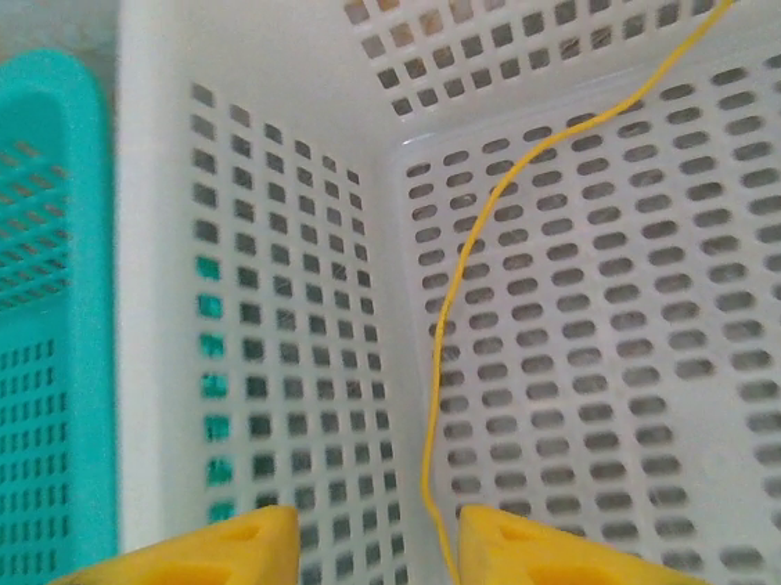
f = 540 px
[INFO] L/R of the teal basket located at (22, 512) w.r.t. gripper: left
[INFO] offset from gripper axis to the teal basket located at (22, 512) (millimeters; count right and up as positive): (-180, -130)
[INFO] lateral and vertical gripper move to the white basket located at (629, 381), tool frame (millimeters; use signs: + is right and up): (82, -20)
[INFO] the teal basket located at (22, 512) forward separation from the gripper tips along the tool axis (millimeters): 134
